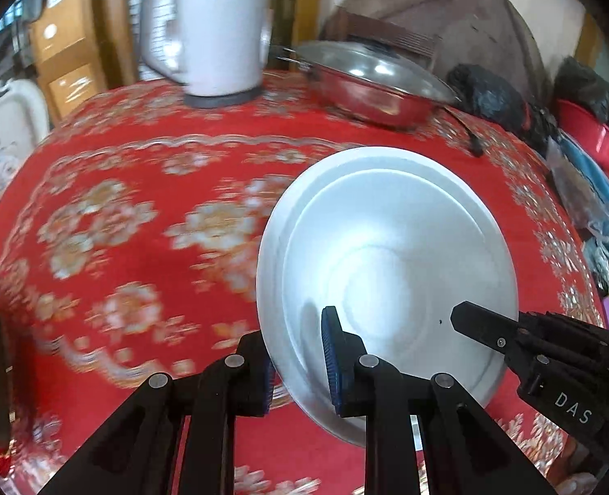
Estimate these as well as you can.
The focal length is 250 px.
The distance between the lens and the spot at pixel column 344, row 307 is 14.5 cm.
Looking at the spot at pixel column 386, row 52 and the red table at column 139, row 232, what sits nearer the lens is the red table at column 139, row 232.
Between the spot at pixel column 310, row 283 and the spot at pixel column 253, row 299, the object deeper in the scene is the spot at pixel column 253, row 299.
The picture puts the white plate at column 388, row 249 at a depth of 16.0 cm.
By my estimate, the spot at pixel column 299, row 451 is 12.2 cm from the camera.
